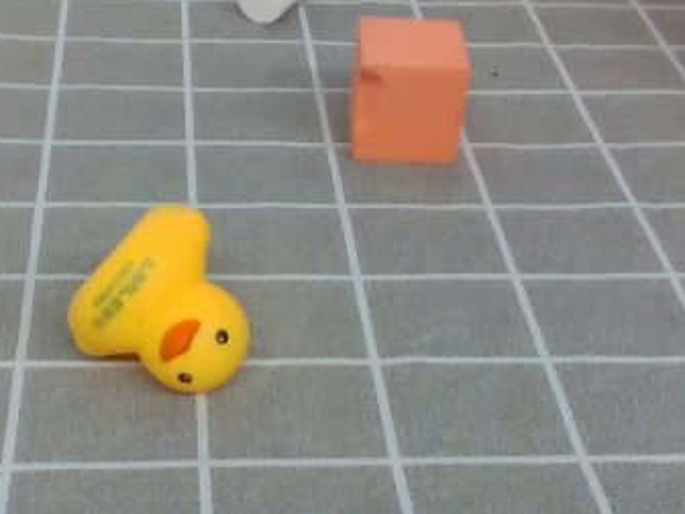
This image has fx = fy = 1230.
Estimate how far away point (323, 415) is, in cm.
32.9
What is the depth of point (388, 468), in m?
0.32
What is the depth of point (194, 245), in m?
0.32
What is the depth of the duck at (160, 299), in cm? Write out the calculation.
Physical size ≈ 4.4 cm
Edge pixels: (111, 255), (237, 367)
Apparent size = √((237 - 111)² + (367 - 255)²) = 169 px
Distance from the camera = focal length · physical size / apparent size = 1230 · 4.4 / 169 = 32.0 cm
